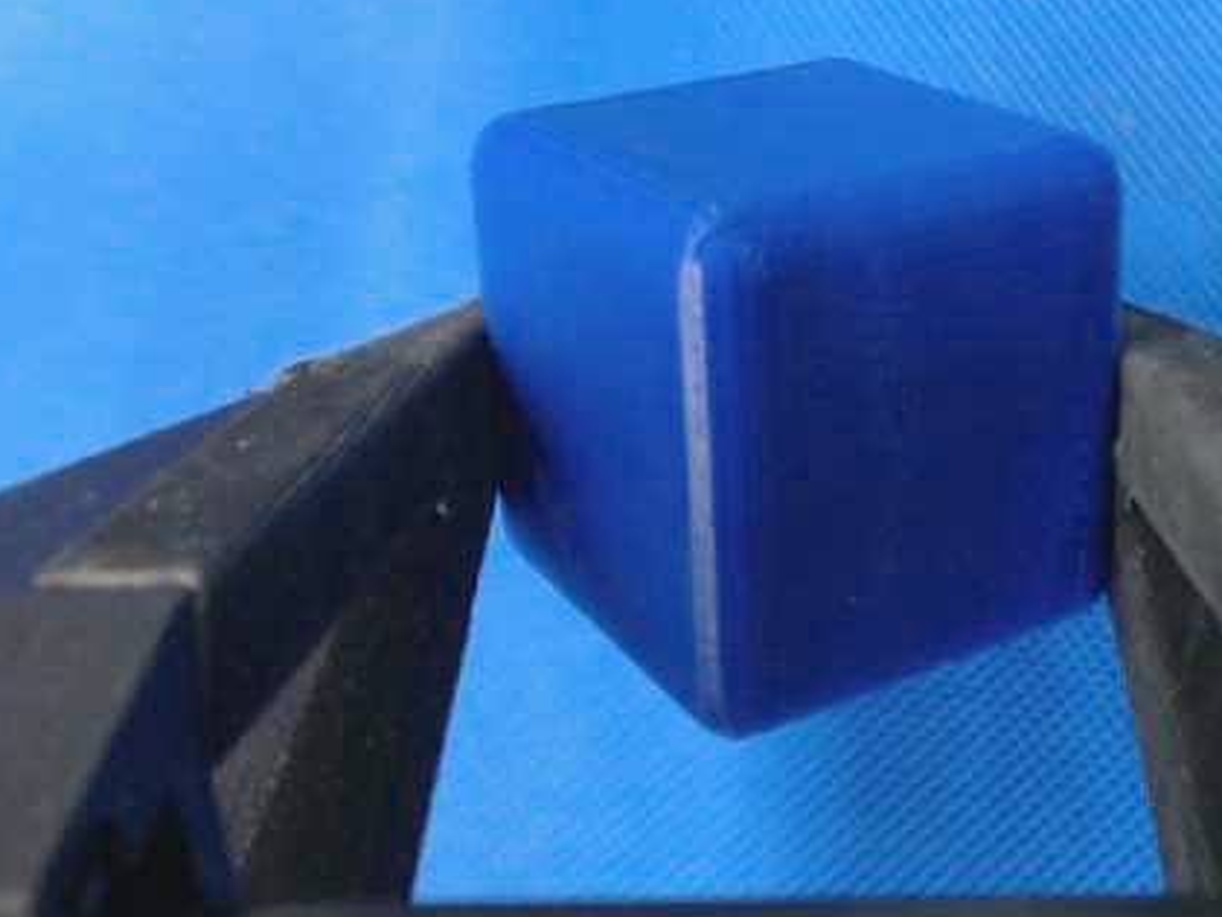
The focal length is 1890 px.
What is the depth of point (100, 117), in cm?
22.2
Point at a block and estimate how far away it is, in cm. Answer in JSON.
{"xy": [798, 374], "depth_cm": 11.6}
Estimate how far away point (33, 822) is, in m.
0.080
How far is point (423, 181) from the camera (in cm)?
21.5
